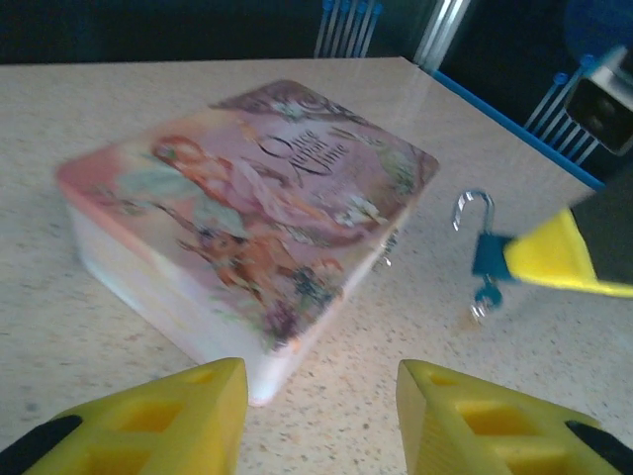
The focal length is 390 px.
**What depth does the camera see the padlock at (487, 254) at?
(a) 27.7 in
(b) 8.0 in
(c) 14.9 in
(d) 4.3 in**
b

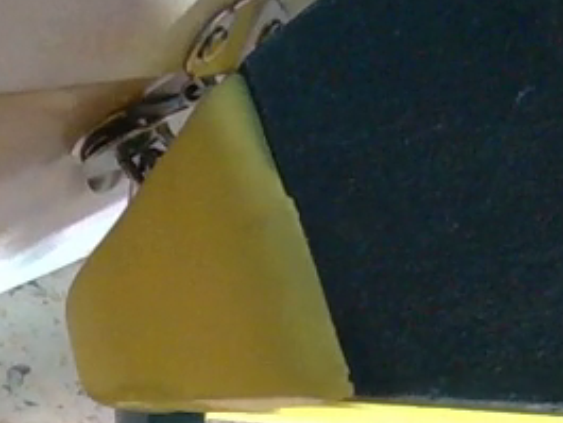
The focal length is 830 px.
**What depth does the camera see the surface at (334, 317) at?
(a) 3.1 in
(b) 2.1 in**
a

